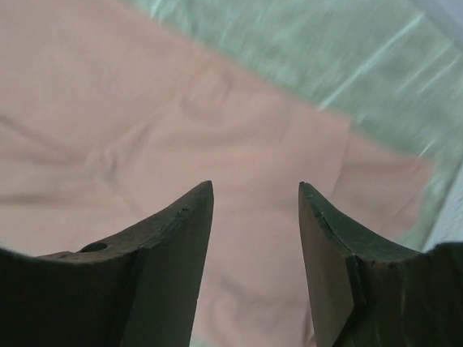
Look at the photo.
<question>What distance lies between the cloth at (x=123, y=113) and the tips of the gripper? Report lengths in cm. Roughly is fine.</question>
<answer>18</answer>
